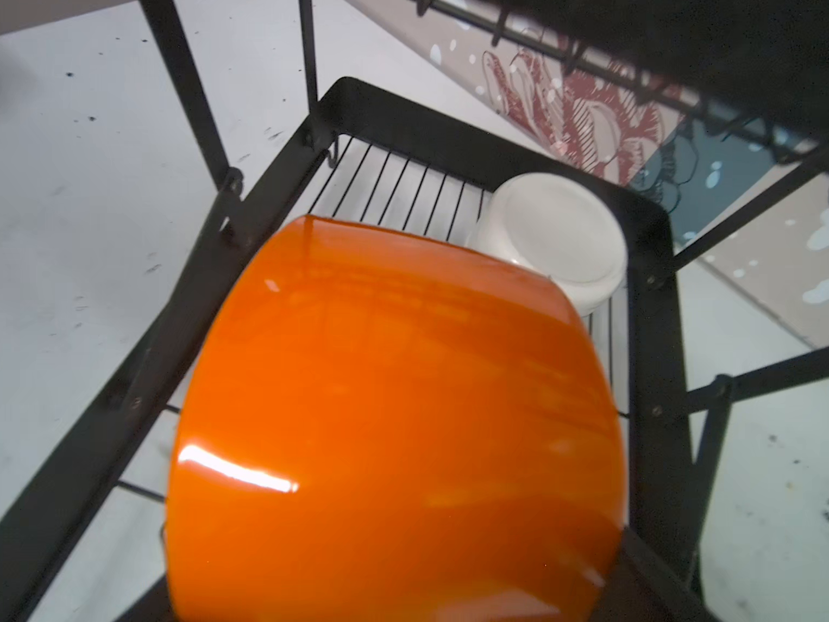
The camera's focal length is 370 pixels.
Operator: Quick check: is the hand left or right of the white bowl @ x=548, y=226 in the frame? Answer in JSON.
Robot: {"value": "left"}
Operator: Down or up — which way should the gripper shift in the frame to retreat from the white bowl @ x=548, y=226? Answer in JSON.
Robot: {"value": "down"}
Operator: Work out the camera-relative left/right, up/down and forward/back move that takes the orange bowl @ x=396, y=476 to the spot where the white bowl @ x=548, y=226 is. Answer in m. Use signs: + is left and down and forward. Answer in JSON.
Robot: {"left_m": -0.091, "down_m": -0.067, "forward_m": 0.186}
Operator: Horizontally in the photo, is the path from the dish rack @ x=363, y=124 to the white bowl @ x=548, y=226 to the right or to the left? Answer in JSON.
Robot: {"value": "right"}
